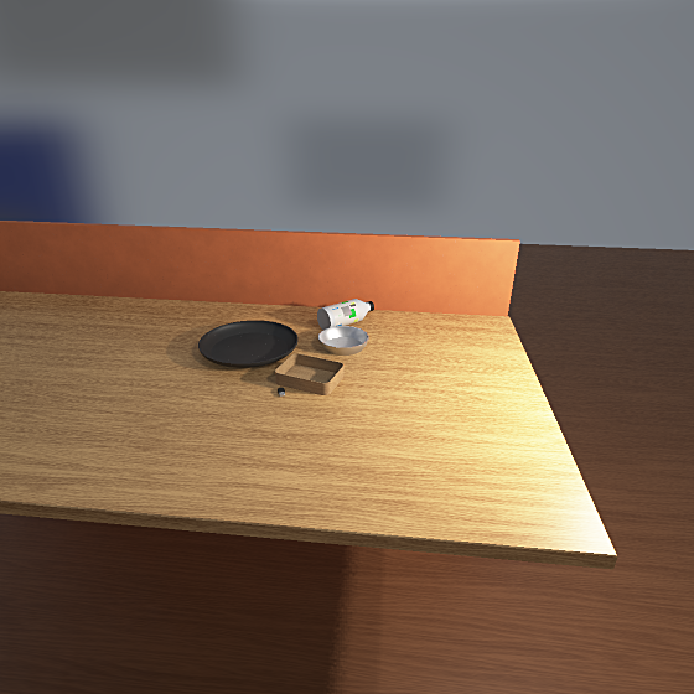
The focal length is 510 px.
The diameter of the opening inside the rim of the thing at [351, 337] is 12.7 centimeters.
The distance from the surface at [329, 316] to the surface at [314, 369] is 21.4 centimeters.
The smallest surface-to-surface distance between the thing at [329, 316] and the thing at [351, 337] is 1.4 centimeters.
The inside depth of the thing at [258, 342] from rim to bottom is 2.5 centimeters.
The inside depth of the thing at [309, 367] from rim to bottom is 3.0 centimeters.
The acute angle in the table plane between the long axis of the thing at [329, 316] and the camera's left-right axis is 37°.
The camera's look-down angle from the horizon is 27°.
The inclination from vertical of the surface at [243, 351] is 90°.
